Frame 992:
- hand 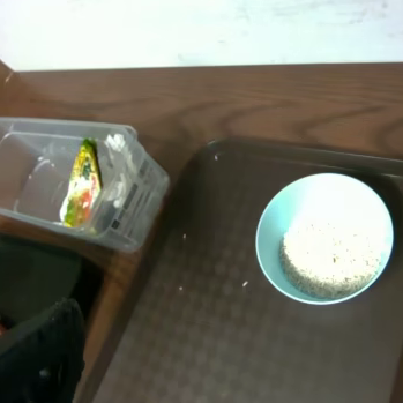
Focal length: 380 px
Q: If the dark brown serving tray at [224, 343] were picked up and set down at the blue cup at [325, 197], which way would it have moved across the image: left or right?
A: Right
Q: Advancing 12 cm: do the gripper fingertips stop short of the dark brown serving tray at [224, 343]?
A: Yes
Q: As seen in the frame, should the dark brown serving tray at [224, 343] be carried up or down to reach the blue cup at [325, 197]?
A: Up
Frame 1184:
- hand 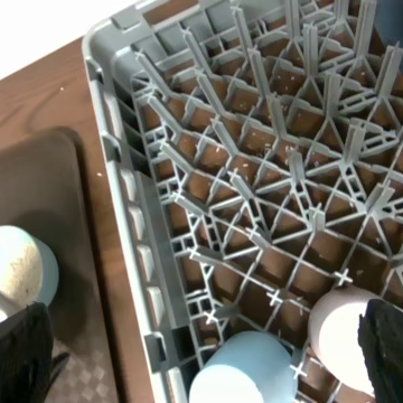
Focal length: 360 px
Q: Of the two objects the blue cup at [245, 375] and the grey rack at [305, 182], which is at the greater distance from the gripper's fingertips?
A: The grey rack
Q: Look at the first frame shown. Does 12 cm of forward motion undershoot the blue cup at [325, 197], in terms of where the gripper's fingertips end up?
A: Yes
